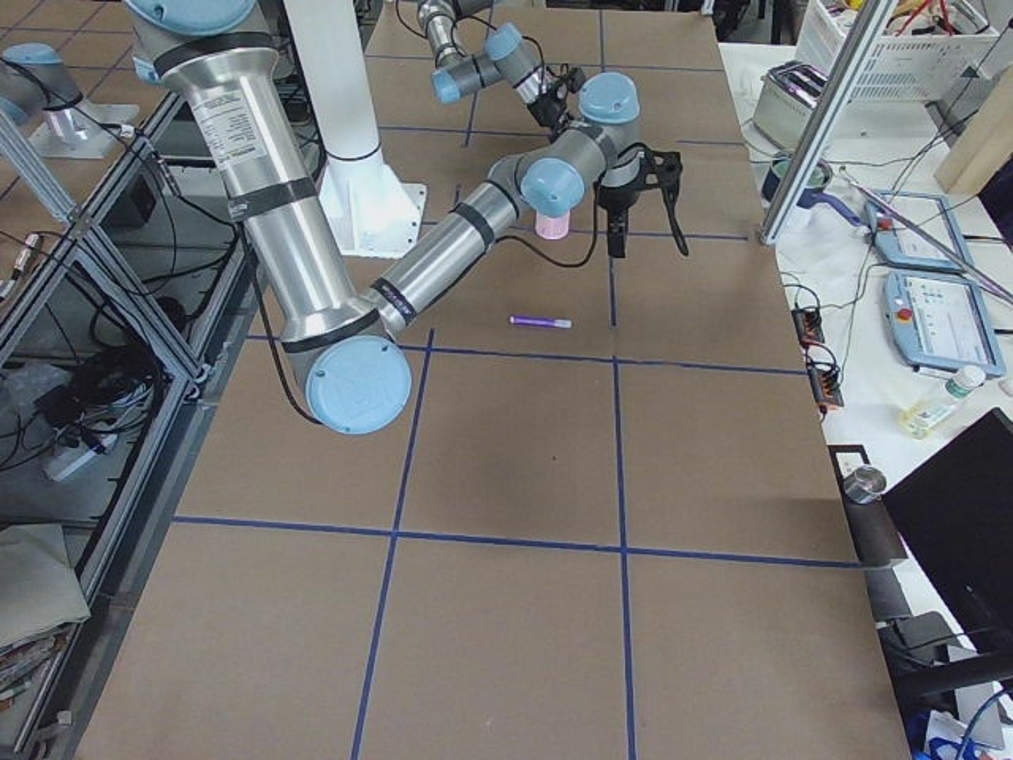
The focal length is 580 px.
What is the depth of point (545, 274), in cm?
138.9
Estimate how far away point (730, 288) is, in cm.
135.6
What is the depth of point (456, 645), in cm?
92.1
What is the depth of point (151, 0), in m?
0.50
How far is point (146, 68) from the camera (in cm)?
64.1
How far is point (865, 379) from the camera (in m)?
1.34
